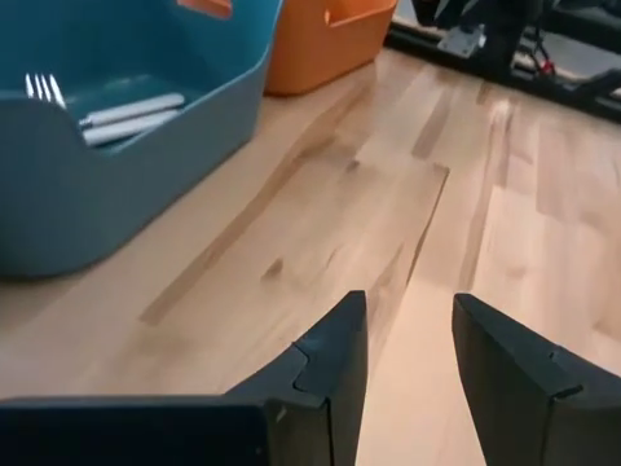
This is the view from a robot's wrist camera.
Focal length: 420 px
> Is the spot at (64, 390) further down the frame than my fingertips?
Yes.
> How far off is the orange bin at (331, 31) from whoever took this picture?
42.6 cm.
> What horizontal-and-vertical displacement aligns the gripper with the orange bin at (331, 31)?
Left by 5.4 cm / up by 10.7 cm.
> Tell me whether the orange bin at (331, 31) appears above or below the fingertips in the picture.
Above.
